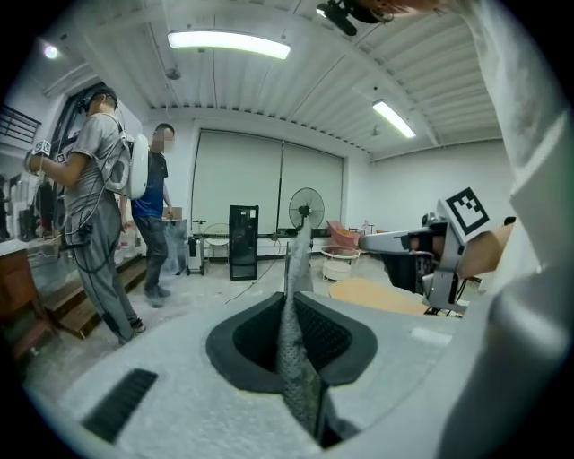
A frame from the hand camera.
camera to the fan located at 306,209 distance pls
244.1 cm
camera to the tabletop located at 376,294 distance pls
84.3 cm
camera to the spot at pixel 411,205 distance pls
265.6 cm
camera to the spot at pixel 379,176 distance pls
343.9 cm
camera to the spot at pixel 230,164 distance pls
251.5 cm
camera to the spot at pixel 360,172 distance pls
351.0 cm
